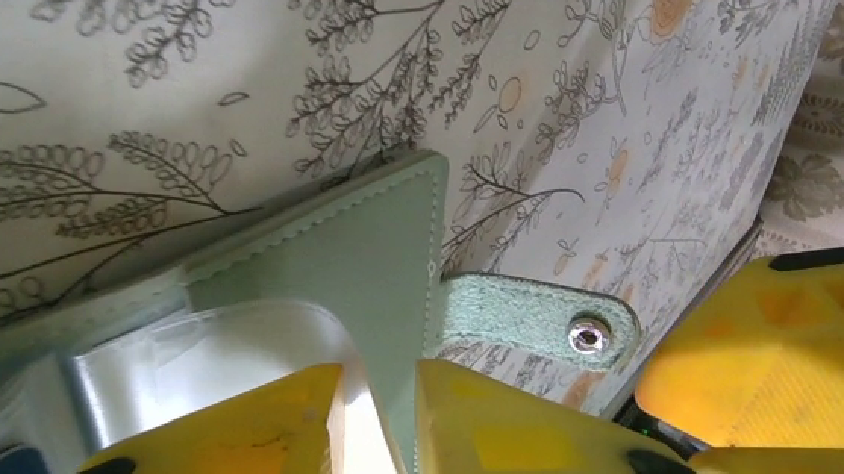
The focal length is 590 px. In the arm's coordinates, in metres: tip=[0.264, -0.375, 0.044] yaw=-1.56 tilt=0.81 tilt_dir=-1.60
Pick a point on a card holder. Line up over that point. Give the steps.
Card holder: at (337, 267)
Where the gripper would land: (312, 341)
Gap right in the image ≈ 0.010 m
Gap up in the image ≈ 0.010 m
Image right, in the arm's axes = (cos(yaw), sin(yaw)) = (cos(-1.56), sin(-1.56)) = (0.011, -1.000)
Image up, in the arm's axes = (-sin(yaw), cos(yaw)) = (1.000, 0.011)
Move = gap right * image right + gap up * image up = 0.010 * (0.011, -1.000) + 0.010 * (1.000, 0.011) = (0.010, -0.010) m
Target = tip + move = (0.264, -0.375) + (0.010, -0.010) = (0.274, -0.385) m
Distance to move = sqrt(0.010^2 + (-0.010)^2) = 0.014 m
Lined up before moving (within 0.02 m)? 0.014 < 0.02, so yes
